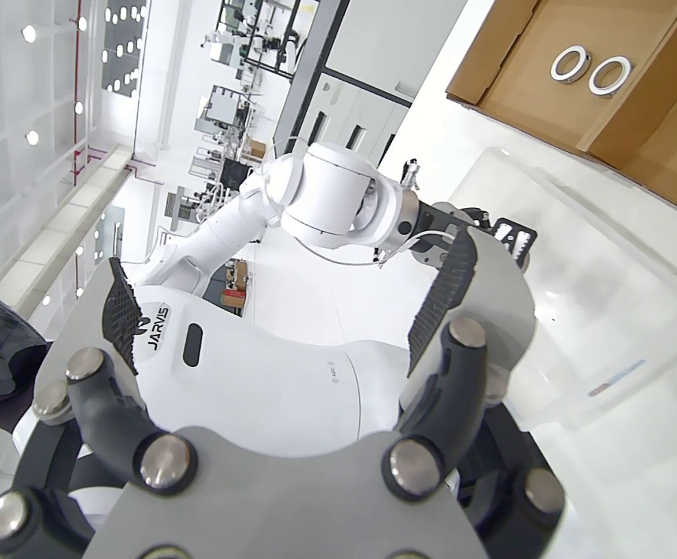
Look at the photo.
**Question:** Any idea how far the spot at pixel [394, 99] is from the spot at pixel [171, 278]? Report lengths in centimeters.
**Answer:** Roughly 85.5 centimeters

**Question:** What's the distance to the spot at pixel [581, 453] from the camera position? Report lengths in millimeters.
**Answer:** Roughly 394 millimeters

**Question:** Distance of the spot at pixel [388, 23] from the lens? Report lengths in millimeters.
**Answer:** Roughly 869 millimeters

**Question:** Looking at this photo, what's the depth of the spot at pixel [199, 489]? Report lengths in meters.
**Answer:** Roughly 0.057 meters

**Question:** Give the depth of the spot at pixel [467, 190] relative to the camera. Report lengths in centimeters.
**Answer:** Roughly 61.6 centimeters

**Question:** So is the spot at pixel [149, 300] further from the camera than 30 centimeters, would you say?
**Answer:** Yes

